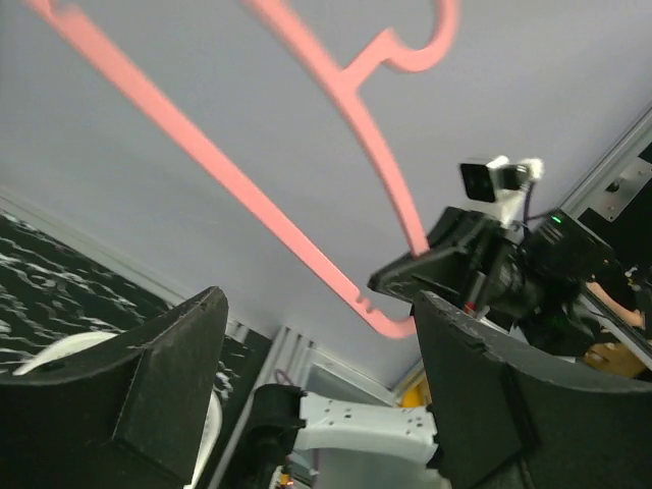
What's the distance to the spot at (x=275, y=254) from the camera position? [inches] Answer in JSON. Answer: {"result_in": 31.6}
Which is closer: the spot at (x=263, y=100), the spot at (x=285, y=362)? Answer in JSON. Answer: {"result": "spot at (x=263, y=100)"}
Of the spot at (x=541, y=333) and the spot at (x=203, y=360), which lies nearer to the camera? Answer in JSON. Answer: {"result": "spot at (x=203, y=360)"}
